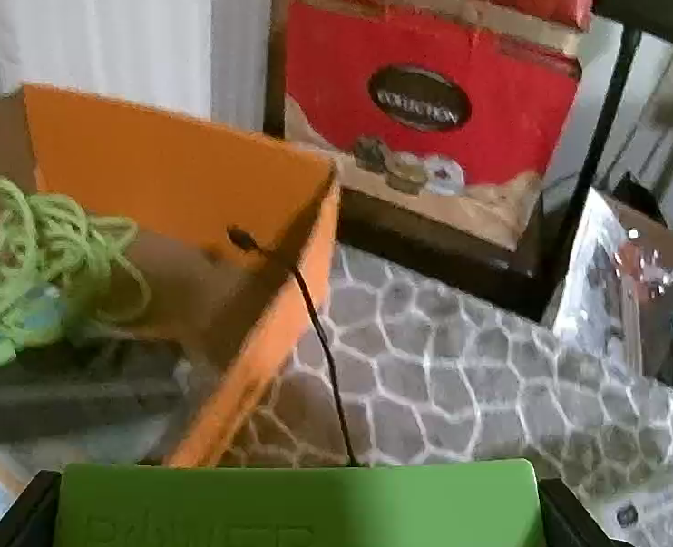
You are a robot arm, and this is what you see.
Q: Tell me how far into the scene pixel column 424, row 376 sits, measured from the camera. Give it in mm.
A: That's 300 millimeters.
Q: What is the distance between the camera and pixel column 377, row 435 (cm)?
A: It's about 27.2 centimeters away.
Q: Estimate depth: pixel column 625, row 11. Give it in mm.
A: That's 586 millimeters.
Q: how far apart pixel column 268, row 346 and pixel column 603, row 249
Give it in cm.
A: Roughly 55.1 centimeters.
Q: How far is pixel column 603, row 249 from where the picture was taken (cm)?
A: It's 63.8 centimeters away.
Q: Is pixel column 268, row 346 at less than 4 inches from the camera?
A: No.
